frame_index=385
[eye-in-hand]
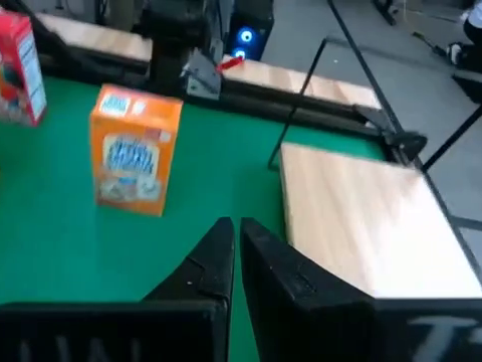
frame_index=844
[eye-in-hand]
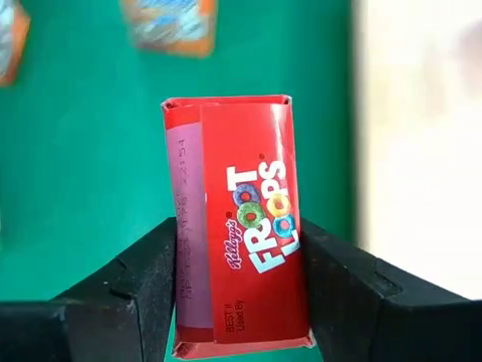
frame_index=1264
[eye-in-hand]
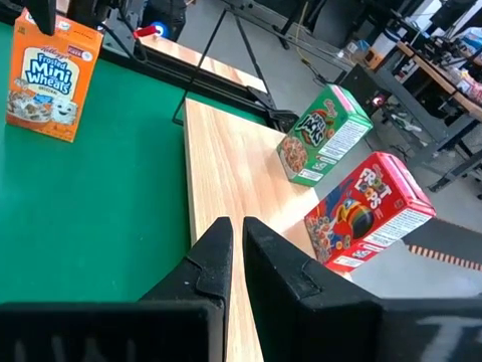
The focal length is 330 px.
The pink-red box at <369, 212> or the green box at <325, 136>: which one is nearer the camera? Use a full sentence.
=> For the pink-red box at <369, 212> versus the green box at <325, 136>, closer to the camera is the pink-red box.
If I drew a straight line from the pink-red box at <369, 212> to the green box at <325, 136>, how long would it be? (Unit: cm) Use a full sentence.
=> A string stretched from the pink-red box at <369, 212> to the green box at <325, 136> would measure 12.1 cm.
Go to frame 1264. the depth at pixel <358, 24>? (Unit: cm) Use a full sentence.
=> Pixel <358, 24> has a depth from the camera of 458.8 cm.
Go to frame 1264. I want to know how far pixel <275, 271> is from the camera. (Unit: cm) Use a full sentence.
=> The picture puts pixel <275, 271> at a depth of 7.1 cm.
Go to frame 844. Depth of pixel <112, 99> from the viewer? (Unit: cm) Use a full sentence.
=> The picture puts pixel <112, 99> at a depth of 28.4 cm.
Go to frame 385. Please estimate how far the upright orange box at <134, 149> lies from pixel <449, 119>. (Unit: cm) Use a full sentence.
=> The upright orange box at <134, 149> and pixel <449, 119> sit about 272.4 cm from each other.
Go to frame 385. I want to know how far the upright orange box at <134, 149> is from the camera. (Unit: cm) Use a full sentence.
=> The upright orange box at <134, 149> sits 27.9 cm from the camera.
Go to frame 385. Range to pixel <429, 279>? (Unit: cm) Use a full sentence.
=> The distance between the lens and pixel <429, 279> is 33.4 cm.
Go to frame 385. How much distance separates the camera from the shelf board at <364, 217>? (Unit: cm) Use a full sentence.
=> The picture puts the shelf board at <364, 217> at a depth of 36.9 cm.
